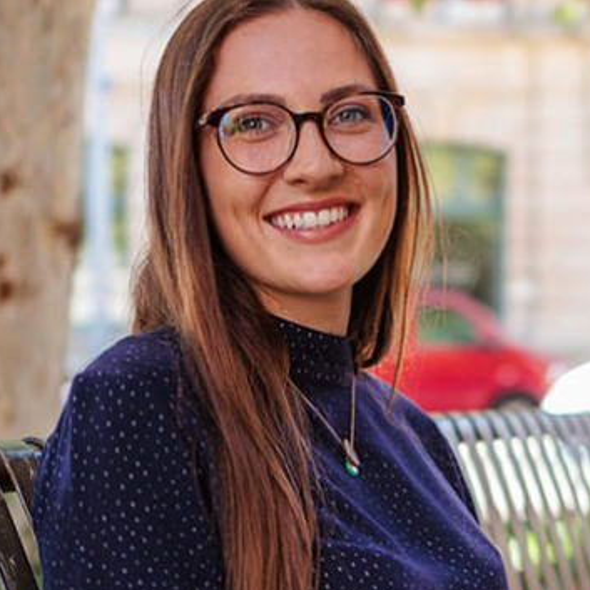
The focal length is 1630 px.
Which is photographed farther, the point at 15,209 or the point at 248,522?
the point at 15,209

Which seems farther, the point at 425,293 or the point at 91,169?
the point at 91,169

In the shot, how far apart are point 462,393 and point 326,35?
13.6m

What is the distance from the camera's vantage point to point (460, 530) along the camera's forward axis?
221 centimetres

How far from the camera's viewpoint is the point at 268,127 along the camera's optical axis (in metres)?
2.14

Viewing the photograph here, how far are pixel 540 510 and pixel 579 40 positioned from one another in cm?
2102

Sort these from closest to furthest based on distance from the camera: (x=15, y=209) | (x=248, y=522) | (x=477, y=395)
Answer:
(x=248, y=522) → (x=15, y=209) → (x=477, y=395)

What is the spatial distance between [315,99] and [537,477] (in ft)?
5.47

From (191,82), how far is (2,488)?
2.00 feet

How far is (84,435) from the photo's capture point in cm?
183

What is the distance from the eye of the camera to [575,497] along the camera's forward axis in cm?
374

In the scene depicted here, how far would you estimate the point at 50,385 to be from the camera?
5.01 m

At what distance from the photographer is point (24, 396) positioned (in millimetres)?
4861

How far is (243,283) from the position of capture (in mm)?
2174

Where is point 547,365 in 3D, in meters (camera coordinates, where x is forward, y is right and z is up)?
(16.19, 2.51, -0.70)

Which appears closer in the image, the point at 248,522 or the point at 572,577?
the point at 248,522

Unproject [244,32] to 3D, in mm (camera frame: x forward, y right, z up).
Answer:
(2154, -66, 347)

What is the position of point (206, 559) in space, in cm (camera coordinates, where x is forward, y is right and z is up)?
(182, -10, -30)

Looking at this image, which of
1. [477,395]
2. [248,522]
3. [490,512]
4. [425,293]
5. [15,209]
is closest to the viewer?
[248,522]

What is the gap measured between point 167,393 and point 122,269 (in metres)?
22.5

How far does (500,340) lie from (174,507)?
14.3m

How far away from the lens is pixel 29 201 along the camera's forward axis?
480 cm

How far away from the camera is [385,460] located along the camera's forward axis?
2237 mm
